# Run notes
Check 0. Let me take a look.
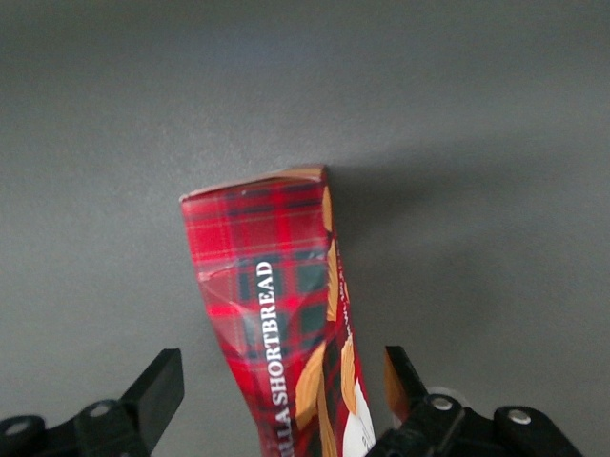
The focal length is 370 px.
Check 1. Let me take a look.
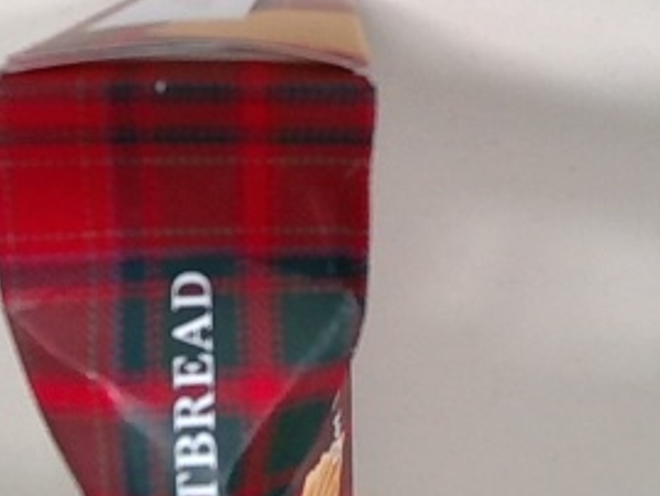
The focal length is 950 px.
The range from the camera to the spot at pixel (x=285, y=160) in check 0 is two hundred nine millimetres.
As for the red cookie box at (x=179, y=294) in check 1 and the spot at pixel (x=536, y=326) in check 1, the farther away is the spot at pixel (x=536, y=326) in check 1.
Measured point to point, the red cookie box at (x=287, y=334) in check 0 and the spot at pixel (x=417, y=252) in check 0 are one hundred thirty-two millimetres apart.
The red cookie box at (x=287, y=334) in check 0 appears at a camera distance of one hundred five millimetres.
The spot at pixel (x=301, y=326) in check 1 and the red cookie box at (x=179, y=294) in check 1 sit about fourteen millimetres from each other.
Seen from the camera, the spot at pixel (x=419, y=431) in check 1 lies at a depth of two hundred thirty-seven millimetres.
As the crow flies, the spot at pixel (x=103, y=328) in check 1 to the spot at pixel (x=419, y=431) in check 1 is one hundred forty-seven millimetres.
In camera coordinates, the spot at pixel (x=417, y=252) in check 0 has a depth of two hundred sixteen millimetres.
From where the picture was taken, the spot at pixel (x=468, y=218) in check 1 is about two hundred twenty-one millimetres away.
